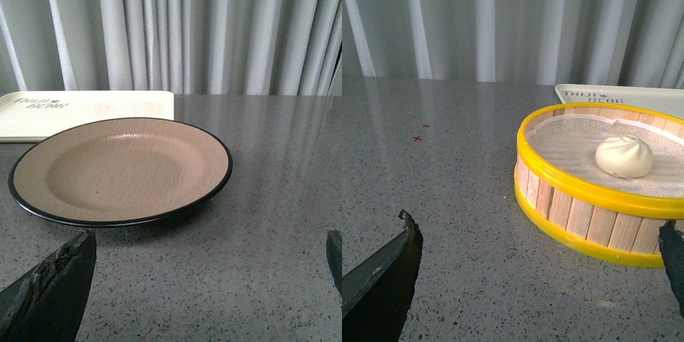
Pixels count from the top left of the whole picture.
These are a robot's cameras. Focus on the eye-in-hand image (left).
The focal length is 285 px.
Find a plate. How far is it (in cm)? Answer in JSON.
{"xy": [121, 167], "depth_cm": 34.1}
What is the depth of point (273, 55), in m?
0.67
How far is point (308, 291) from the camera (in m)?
0.21
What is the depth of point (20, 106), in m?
0.61
